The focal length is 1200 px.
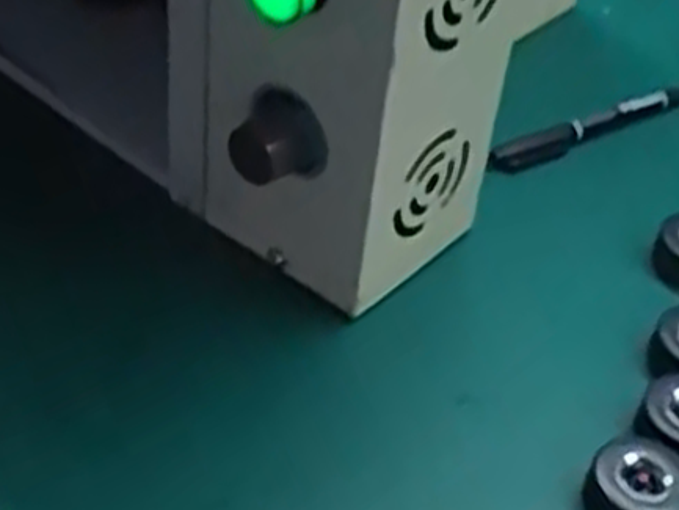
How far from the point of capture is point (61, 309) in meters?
0.70

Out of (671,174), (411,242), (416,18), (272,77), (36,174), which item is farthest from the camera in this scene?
(36,174)

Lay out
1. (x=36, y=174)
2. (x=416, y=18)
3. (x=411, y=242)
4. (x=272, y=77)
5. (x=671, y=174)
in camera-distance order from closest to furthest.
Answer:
(x=416, y=18) < (x=272, y=77) < (x=411, y=242) < (x=671, y=174) < (x=36, y=174)

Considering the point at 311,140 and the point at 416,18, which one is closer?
the point at 416,18

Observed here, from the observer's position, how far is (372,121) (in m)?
0.43

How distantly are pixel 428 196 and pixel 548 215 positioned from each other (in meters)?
0.10

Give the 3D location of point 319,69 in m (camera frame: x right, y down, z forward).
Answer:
(-0.007, -0.066, 0.430)

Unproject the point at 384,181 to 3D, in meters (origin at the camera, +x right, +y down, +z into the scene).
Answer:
(0.017, -0.028, 0.451)

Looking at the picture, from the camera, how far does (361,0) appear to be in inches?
15.85

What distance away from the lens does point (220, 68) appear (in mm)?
473

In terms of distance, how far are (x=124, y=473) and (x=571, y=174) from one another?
0.26 m

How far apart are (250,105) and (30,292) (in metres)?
0.28

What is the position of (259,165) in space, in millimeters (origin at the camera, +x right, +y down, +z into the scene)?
(-30, -33, 448)

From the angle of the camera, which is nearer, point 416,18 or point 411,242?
point 416,18

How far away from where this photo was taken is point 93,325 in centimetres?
70.4

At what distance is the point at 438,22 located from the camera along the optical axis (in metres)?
0.42

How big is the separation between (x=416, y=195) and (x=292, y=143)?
0.188ft

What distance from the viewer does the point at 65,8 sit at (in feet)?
2.37

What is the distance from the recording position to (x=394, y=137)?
439 mm

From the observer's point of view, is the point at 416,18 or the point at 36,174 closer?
the point at 416,18

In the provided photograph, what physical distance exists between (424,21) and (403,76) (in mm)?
20

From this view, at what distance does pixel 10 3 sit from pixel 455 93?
35.2 cm

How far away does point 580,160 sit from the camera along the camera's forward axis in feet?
1.93
